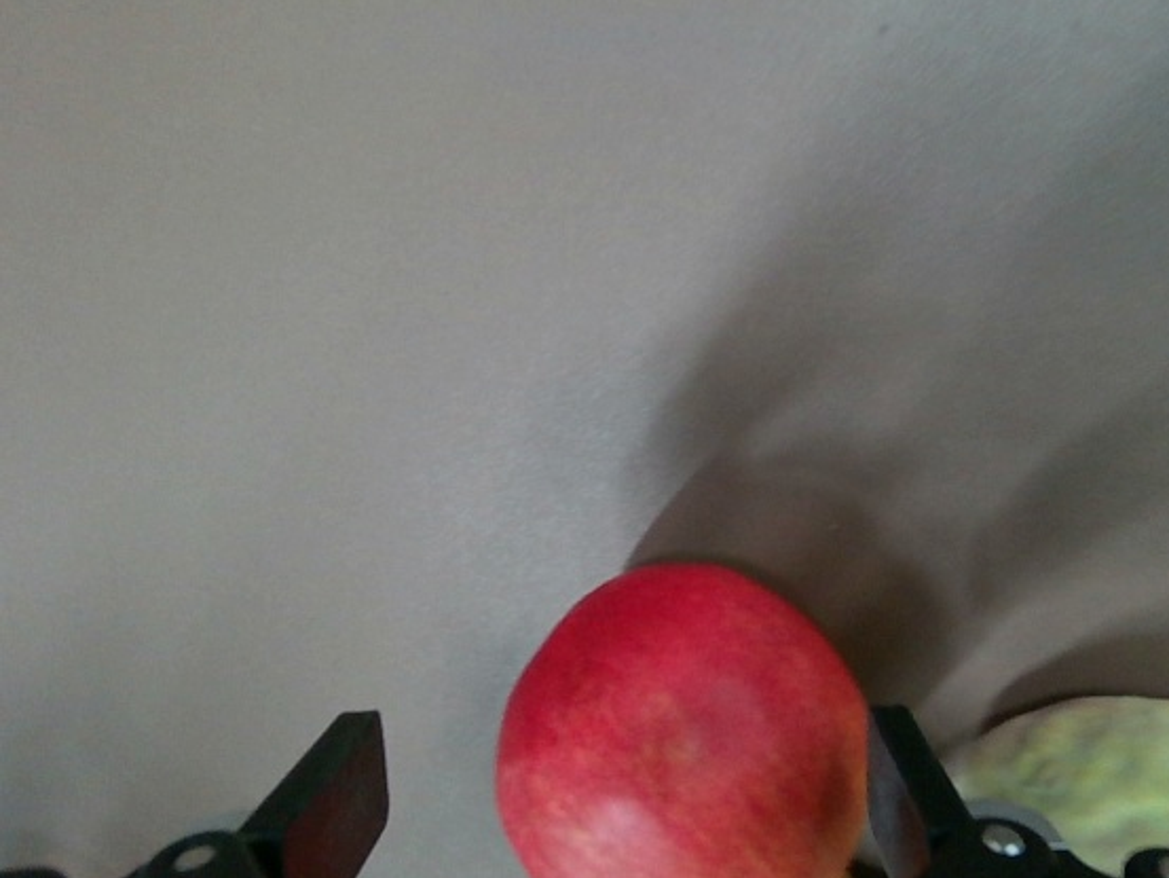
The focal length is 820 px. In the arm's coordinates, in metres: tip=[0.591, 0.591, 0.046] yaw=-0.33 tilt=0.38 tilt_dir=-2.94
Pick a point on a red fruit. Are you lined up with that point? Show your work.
Red fruit: pixel (681, 752)
Spot straight below the gripper: (627, 724)
Offset right in the picture: about 0.017 m
Offset up in the picture: about 0.010 m, after correcting for the viewing angle (in raw pixels, the point is below the landing spot)
Picture right, in the arm's axes = (cos(yaw), sin(yaw)) = (cos(-0.33), sin(-0.33)) = (0.946, -0.324)
Picture up, in the arm's axes = (-sin(yaw), cos(yaw)) = (0.324, 0.946)
Move = offset right * picture right + offset up * picture up = 0.017 * (0.946, -0.324) + 0.010 * (0.324, 0.946) = (0.019, 0.004) m
New position = tip + move = (0.591, 0.591) + (0.019, 0.004) = (0.610, 0.595) m
Length of the move = sqrt(0.019^2 + 0.004^2) = 0.019 m
Lined up (within 0.02 m)? 0.019 < 0.02, so yes
